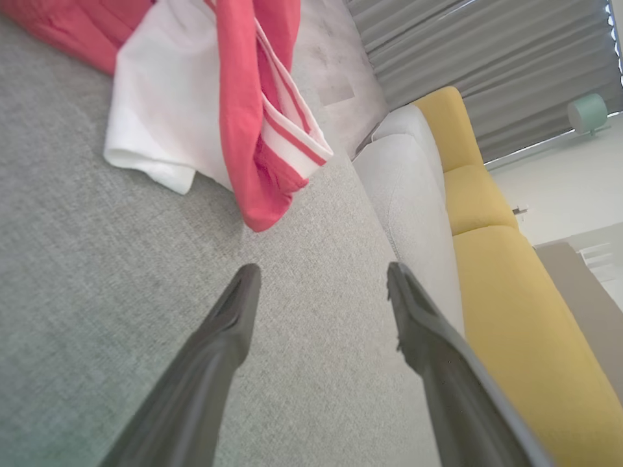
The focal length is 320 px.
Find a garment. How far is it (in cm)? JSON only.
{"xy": [202, 46], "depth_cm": 13.7}
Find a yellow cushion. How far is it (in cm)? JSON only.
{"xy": [525, 338], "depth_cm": 92.5}
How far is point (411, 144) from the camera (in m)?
1.30
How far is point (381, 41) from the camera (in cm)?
316.6
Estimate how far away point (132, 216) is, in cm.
12.2
